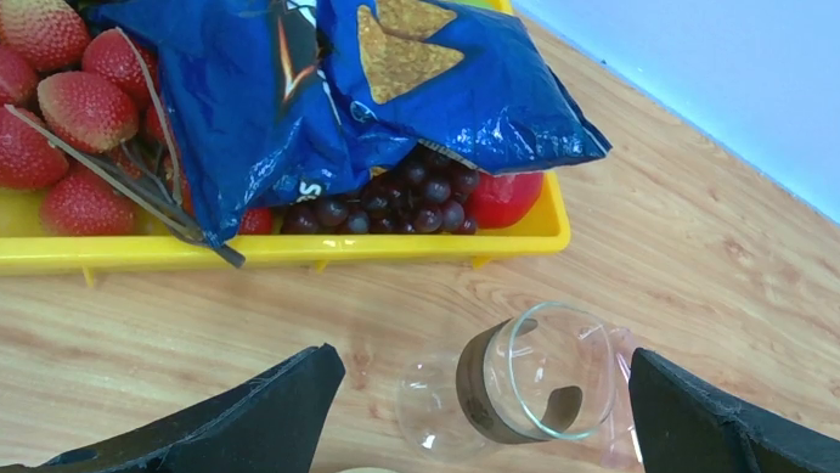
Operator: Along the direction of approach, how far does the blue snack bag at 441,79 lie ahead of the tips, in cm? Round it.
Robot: 22 centimetres or so.
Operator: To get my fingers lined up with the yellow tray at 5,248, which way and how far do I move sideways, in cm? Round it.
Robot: 21 centimetres to the left, approximately.
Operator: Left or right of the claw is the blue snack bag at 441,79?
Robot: Should be left.
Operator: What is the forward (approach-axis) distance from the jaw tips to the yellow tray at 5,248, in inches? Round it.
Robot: 3 inches along the approach axis.
